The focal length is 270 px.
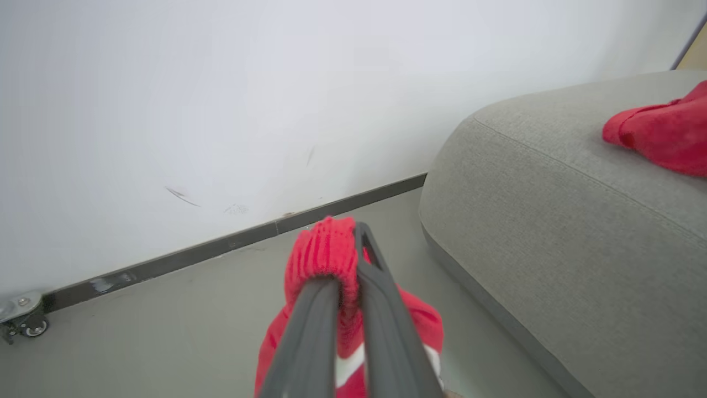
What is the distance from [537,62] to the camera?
2.669 feet

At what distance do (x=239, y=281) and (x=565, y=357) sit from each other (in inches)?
22.45

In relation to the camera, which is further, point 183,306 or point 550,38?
point 550,38

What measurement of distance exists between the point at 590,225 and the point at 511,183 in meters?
0.10

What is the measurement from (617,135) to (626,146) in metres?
0.01

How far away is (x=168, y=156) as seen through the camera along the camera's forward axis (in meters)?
0.47

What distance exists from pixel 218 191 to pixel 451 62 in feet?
2.01

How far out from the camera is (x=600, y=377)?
29.8cm

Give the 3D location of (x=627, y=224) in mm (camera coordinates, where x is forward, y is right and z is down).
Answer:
(266, 280, 34)

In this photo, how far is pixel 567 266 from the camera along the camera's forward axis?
1.016 ft

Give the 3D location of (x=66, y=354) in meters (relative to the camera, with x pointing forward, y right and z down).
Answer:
(0.446, -0.515, 0.292)

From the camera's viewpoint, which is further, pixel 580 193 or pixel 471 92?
pixel 471 92

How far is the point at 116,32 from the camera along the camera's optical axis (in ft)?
1.15

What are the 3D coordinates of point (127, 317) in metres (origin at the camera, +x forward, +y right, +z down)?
(0.508, -0.442, 0.245)

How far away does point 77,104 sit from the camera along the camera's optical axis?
14.57 inches

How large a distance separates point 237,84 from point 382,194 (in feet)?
1.59

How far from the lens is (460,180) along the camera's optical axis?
43.0 centimetres

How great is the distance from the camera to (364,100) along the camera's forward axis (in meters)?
0.60

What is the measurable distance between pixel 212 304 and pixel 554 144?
642mm

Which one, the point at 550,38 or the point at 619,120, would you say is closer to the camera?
the point at 619,120

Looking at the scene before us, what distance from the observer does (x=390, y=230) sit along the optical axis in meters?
0.70

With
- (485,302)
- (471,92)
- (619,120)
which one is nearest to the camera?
(619,120)

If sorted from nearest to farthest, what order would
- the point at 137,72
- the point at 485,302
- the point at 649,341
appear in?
1. the point at 649,341
2. the point at 137,72
3. the point at 485,302
